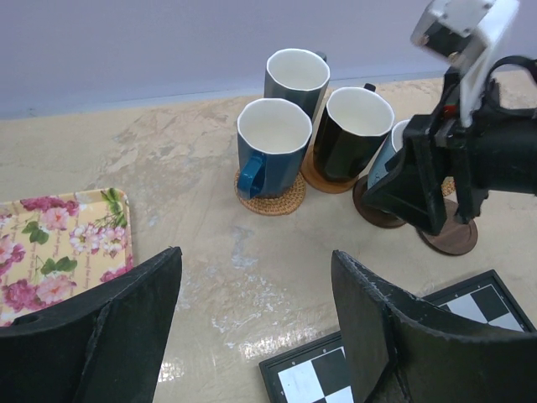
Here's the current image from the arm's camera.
**To centre the black cup seen at x=357, y=121 in the photo, should the black cup seen at x=357, y=121 be slid right or left, as seen from the camera?**
left

**Quick one, camera's view: which side of the black cup seen at x=357, y=121 is closer to the gripper, left or right?**
left

**To close the gap between the light blue cup seen at x=392, y=144 and the dark blue cup seen at x=274, y=129 by moving only the dark blue cup seen at x=274, y=129, which way should the arm slide it in the image, right or left?**
right

**Which side of the image centre has room free of the light blue cup seen at x=392, y=144, right or left?**
left

